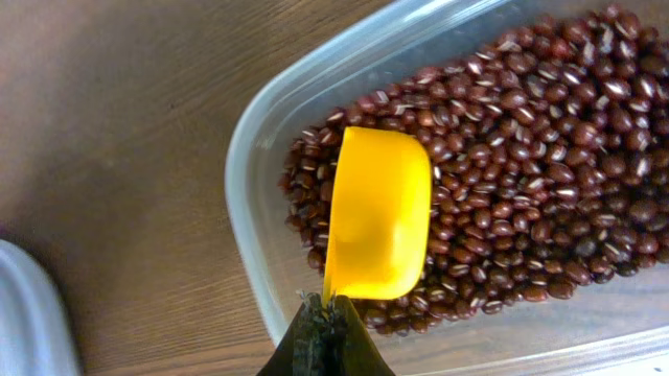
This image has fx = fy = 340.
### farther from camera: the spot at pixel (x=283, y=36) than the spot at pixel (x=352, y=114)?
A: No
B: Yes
B

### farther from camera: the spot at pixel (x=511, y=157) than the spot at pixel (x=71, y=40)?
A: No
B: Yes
A

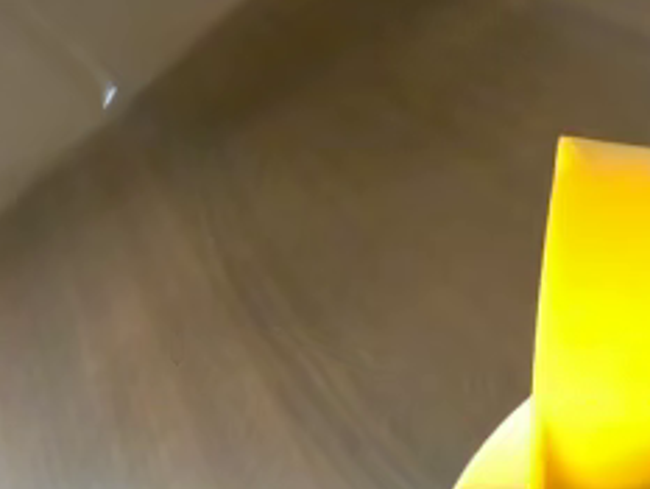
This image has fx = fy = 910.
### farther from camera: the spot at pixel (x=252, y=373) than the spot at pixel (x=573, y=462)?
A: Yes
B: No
A

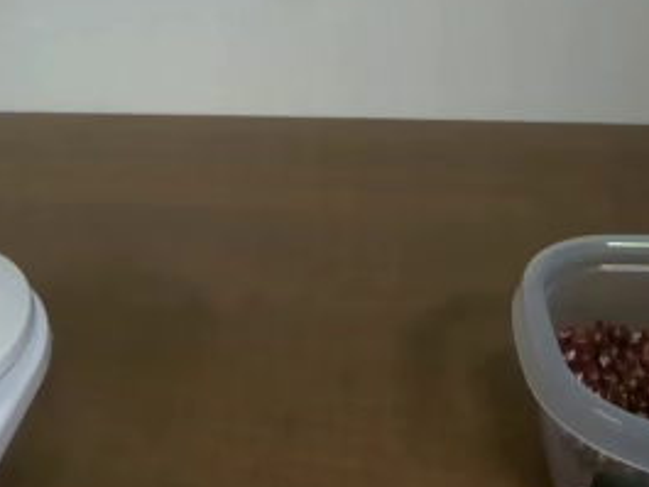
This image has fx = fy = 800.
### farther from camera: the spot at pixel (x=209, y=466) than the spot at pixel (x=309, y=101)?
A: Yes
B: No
B

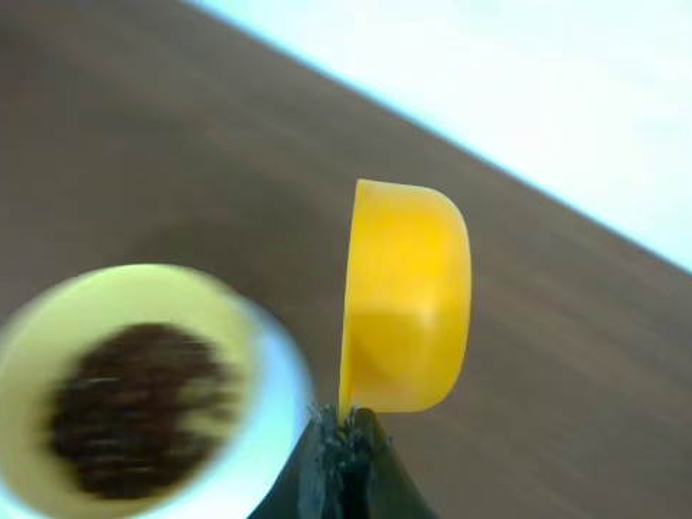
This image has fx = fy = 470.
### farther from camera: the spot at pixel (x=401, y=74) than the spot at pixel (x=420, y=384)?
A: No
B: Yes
B

